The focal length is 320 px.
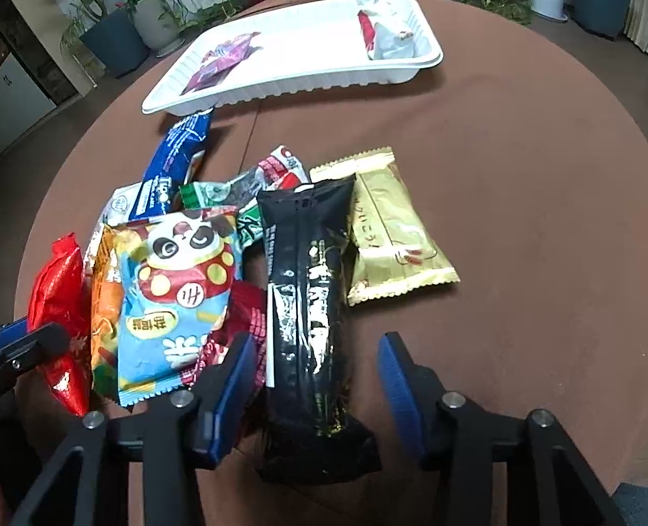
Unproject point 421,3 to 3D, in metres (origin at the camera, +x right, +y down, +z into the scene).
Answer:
(0.148, -0.386, 0.334)

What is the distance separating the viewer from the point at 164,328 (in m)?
0.13

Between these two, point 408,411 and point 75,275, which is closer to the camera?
point 408,411

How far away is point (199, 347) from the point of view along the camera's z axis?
12.5 cm

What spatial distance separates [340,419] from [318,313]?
0.04 meters

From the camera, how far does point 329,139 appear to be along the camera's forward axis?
0.763 ft

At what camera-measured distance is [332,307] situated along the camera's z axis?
11.6 cm

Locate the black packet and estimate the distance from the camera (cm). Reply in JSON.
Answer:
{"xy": [310, 314], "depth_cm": 11.4}

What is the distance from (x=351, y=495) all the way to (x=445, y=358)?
0.279ft

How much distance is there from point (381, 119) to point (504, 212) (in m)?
0.12

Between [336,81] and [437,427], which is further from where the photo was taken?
[336,81]

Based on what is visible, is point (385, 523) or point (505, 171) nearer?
point (385, 523)

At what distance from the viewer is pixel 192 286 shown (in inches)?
5.38

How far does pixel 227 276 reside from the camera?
0.14 m

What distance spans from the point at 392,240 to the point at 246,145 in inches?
6.41

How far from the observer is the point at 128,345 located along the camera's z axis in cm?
12.4

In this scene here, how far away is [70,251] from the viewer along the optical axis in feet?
0.50

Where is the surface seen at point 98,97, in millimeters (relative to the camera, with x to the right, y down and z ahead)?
(-1865, -1371, 1835)

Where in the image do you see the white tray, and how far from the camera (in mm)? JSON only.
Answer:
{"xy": [315, 73], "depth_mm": 221}
